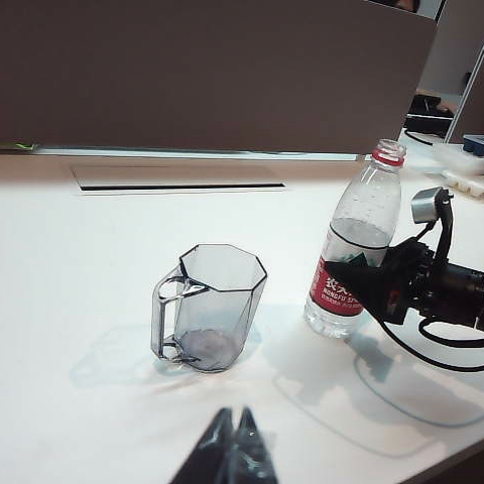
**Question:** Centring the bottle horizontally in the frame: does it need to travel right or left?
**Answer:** left

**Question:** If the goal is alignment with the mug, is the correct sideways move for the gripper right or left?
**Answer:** left

